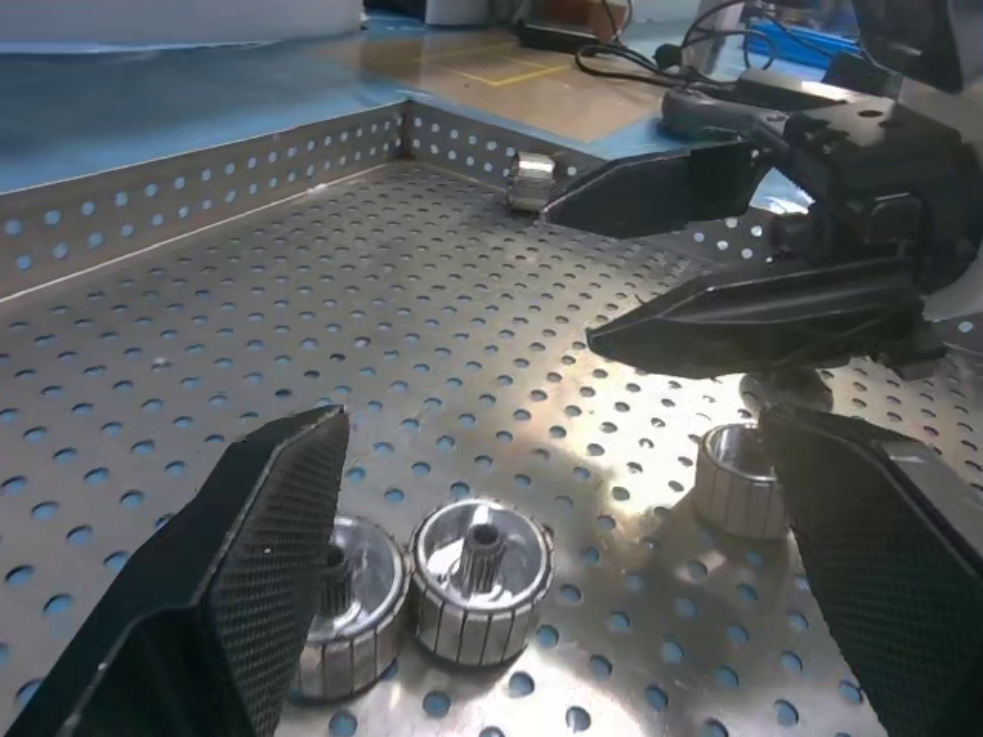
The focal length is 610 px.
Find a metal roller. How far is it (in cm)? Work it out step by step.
Location: (483, 556)
Opposite edges: (481, 501), (481, 665)
Apparent size = 665 − 501 = 164 px
Real size ≈ 3.9 cm
Depth = focal length × real size / apparent size = 610 × 3.9 / 164 = 14.5 cm
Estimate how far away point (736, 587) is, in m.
0.173
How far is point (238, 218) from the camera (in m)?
0.317
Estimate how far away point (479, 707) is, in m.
0.138
